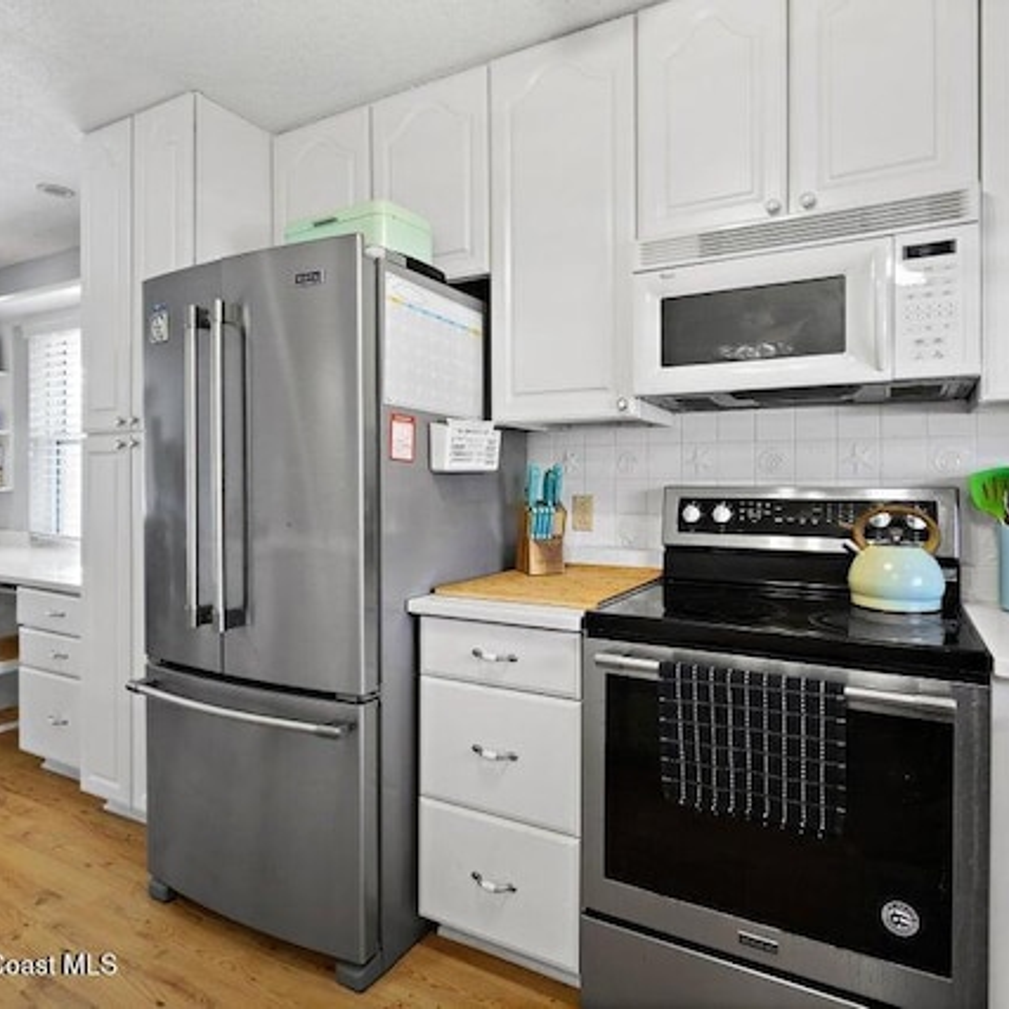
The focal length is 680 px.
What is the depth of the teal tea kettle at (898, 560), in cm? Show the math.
Edges: (896, 504), (896, 615)
True span ≈ 25.1 cm
Span in the image = 615 − 504 = 111 px
Depth = focal length × true span ÷ span in the image = 680 × 25.1 ÷ 111 = 153.8 cm
